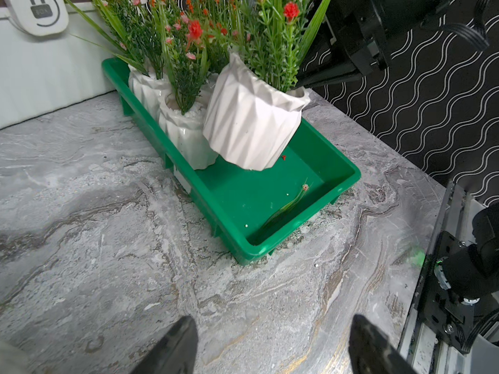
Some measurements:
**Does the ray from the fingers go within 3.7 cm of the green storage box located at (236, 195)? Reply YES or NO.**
NO

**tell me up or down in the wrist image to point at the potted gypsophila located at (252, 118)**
up

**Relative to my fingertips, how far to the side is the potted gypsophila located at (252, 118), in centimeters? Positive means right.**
-2.0

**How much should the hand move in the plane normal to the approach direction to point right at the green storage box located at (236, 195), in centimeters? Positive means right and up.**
[-5.9, -6.9]

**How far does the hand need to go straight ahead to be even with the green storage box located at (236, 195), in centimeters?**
25.8

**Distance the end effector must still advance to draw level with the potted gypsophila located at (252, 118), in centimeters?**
15.8

